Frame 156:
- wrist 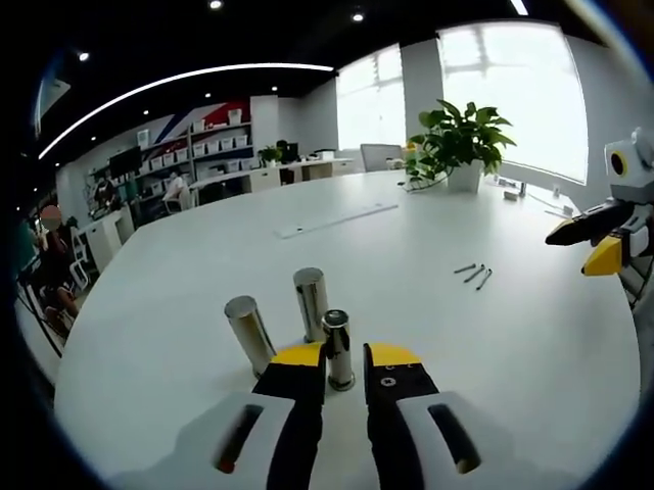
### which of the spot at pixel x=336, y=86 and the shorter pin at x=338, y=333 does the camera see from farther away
The spot at pixel x=336, y=86 is the farther one.

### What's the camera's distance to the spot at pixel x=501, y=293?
The camera is 0.2 m from the spot at pixel x=501, y=293.

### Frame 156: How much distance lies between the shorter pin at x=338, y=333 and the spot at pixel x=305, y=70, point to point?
Just about 5.7 m.

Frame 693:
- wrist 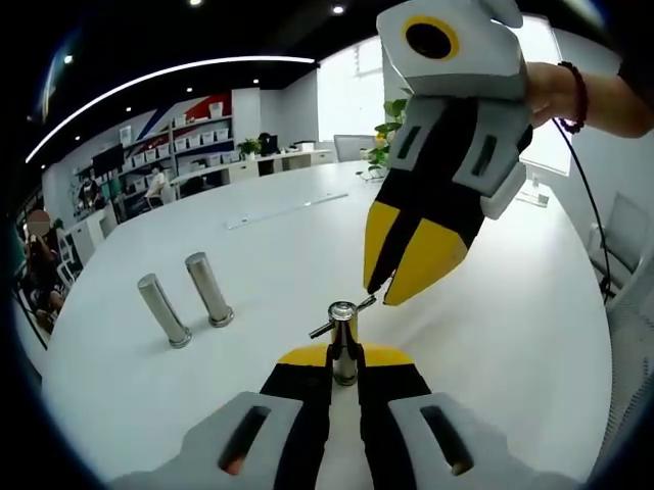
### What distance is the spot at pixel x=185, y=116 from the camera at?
I'd say 3.3 m.

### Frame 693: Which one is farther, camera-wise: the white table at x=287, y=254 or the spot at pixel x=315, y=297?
the white table at x=287, y=254

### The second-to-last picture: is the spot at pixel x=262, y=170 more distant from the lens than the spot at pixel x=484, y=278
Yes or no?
yes

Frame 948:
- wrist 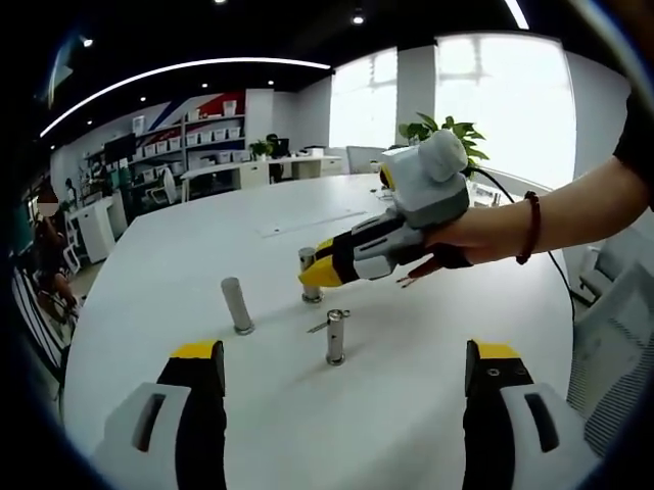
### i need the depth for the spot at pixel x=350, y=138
Maybe 3.8 m.

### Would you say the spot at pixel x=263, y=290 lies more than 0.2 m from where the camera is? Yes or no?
yes

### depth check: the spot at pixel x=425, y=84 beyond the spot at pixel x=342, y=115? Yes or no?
no

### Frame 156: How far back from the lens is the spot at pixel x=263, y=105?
Its depth is about 4.4 m.

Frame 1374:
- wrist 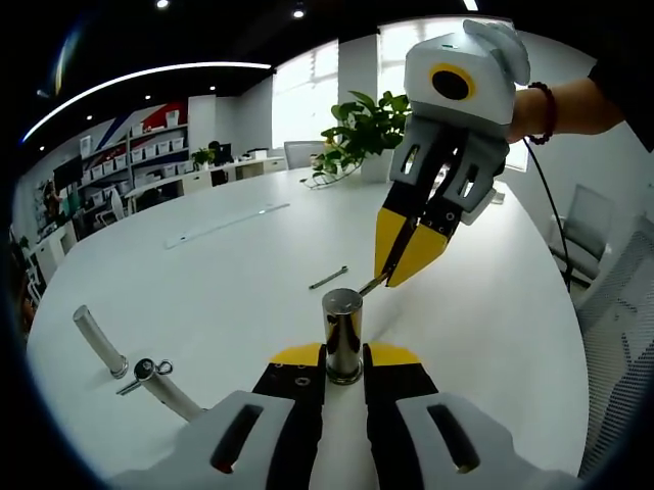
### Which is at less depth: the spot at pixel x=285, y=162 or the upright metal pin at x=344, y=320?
Going with the upright metal pin at x=344, y=320.

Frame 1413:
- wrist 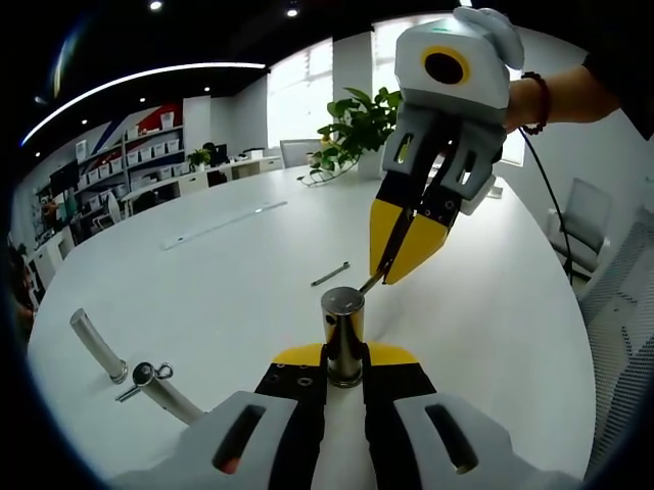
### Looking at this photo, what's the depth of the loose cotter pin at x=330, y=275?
Close to 0.2 m.

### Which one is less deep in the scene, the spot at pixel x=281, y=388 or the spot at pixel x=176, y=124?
The spot at pixel x=281, y=388 is the nearer one.

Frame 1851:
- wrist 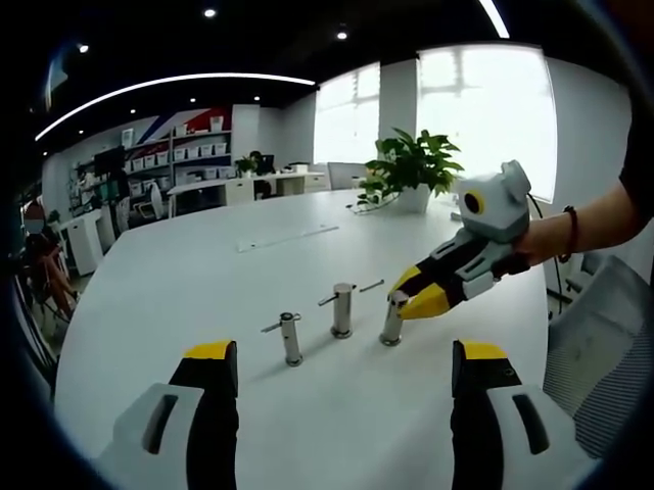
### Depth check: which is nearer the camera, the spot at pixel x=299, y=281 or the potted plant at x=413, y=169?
The spot at pixel x=299, y=281, by the look of it.

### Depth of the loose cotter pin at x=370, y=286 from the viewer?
About 0.3 m from the camera.

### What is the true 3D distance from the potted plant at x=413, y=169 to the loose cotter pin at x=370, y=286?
0.6 m

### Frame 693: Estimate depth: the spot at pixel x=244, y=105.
4.1 m, roughly.

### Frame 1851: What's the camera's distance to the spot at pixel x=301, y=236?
0.6 m, roughly.

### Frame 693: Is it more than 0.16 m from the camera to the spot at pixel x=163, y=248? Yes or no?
yes

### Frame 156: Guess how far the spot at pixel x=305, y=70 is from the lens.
3.8 m from the camera.

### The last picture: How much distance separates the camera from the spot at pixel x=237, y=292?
Depth: 0.3 m.

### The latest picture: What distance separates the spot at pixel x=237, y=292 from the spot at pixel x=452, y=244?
Somewhere around 0.3 m.

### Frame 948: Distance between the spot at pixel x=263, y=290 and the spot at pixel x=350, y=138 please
Somewhere around 4.1 m.

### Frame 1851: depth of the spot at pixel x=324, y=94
Approximately 3.8 m.

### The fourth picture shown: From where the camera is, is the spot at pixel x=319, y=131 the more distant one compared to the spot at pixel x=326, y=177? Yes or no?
yes

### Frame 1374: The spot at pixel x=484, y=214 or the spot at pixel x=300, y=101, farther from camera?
That would be the spot at pixel x=300, y=101.

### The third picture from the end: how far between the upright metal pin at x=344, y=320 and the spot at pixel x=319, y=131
I get 3.6 m.

